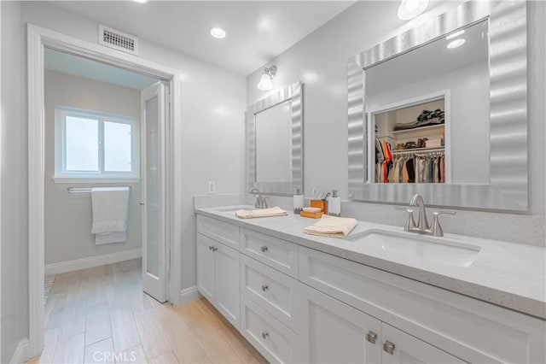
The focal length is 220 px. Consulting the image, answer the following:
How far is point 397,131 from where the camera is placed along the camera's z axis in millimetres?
1299

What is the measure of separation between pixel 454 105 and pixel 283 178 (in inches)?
50.8

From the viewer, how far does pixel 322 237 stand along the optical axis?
1.04 meters

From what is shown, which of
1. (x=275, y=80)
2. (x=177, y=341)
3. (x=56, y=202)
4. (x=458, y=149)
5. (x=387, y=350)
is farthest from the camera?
(x=56, y=202)

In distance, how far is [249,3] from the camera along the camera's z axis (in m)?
1.52

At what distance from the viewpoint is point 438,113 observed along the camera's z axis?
1.13m

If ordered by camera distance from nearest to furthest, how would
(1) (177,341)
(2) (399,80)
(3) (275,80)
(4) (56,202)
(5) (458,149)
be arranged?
1. (5) (458,149)
2. (2) (399,80)
3. (1) (177,341)
4. (3) (275,80)
5. (4) (56,202)

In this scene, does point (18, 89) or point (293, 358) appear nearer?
point (293, 358)

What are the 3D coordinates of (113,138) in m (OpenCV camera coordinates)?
(-2.29, -0.62, 3.21)

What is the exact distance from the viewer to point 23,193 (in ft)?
4.56

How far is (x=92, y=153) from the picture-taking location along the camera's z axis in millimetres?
3061

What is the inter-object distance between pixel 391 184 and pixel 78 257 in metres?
3.62

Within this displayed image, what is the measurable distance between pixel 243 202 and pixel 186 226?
65cm

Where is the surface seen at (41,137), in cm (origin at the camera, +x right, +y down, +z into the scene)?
(-153, -29, 148)

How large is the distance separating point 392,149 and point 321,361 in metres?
1.15

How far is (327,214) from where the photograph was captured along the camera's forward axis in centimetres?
158

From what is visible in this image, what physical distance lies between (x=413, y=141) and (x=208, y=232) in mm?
1637

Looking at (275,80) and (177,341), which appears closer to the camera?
(177,341)

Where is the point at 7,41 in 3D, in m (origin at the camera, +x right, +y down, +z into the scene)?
(-1.43, -0.75, 1.20)

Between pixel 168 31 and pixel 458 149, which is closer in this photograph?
pixel 458 149

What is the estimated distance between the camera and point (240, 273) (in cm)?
151

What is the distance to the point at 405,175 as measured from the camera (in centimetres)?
127

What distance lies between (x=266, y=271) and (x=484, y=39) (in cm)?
155
